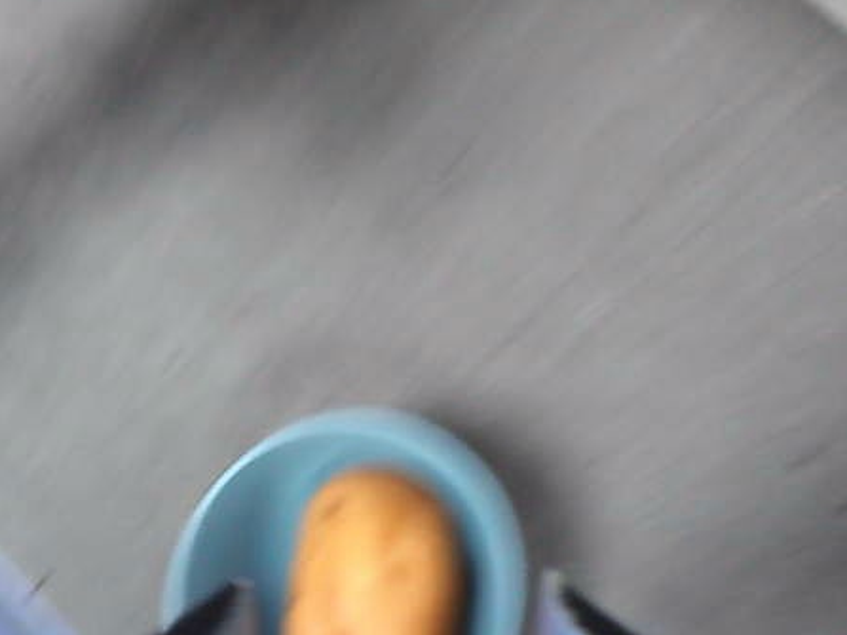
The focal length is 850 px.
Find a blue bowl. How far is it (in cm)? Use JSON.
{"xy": [242, 533], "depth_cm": 32.1}
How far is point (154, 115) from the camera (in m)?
0.399
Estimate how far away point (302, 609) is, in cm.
29.8
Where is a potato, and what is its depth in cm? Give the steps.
Pixel: (376, 573)
Edges: (288, 596), (460, 613)
Size in pixels = sqrt((460 - 288)^2 + (613 - 596)^2) = 173 px
Physical size: about 6.1 cm
Distance = focal length * physical size / size in pixels = 850 * 6.1 / 173 = 30.0 cm
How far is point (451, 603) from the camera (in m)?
0.295
